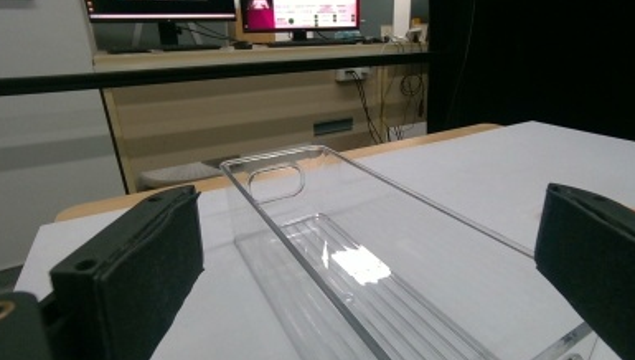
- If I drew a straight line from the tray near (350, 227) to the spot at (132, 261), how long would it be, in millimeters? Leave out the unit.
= 280
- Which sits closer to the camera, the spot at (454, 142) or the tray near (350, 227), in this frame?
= tray near (350, 227)
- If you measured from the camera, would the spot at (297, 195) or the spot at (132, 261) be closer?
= spot at (132, 261)
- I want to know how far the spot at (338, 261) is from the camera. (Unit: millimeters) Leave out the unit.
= 291
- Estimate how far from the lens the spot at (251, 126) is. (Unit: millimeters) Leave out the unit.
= 1546
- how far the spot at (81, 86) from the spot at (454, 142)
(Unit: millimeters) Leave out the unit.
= 935
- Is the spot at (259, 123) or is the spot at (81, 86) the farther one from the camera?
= spot at (259, 123)
